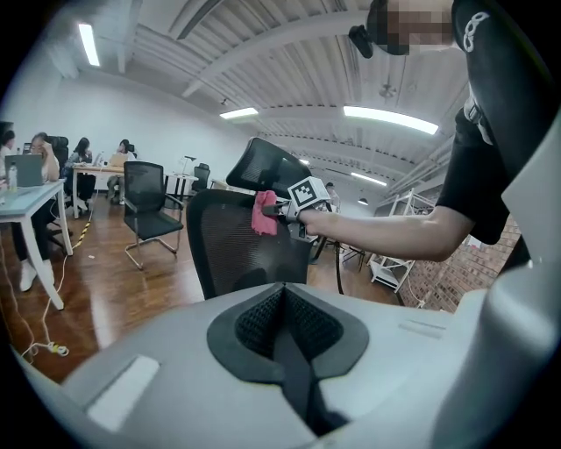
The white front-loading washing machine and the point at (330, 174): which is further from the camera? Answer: not found
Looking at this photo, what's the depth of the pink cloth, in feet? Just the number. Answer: 1.3
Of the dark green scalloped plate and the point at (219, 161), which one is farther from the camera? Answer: not in this picture
